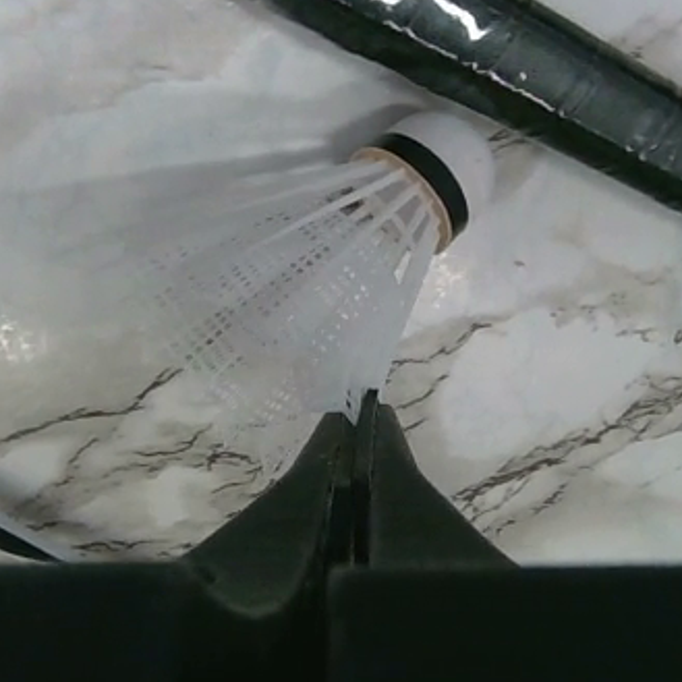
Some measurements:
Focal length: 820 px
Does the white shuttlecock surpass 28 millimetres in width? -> yes
